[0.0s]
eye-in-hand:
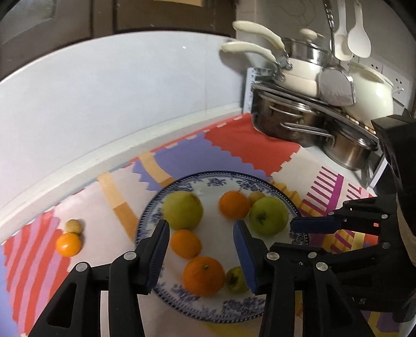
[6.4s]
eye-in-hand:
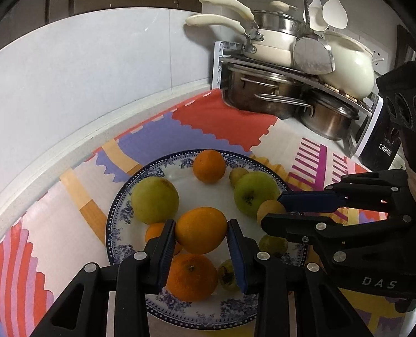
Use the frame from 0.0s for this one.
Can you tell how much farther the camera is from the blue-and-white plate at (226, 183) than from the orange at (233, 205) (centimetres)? 6.1 centimeters
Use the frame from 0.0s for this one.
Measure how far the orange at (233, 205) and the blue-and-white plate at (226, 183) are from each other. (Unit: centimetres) 6.4 centimeters
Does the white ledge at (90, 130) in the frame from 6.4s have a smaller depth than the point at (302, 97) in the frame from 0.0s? yep
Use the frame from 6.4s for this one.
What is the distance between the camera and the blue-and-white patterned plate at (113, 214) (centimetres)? 16.0 centimeters
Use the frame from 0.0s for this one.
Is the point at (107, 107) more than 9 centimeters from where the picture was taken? yep
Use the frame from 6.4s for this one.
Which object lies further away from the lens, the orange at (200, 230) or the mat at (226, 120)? the mat
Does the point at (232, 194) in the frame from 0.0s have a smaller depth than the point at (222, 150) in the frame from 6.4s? yep
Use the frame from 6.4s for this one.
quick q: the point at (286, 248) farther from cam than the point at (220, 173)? nope
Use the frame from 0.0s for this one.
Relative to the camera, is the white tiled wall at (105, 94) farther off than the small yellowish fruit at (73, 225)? yep
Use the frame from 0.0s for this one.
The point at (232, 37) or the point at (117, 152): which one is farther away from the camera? the point at (232, 37)
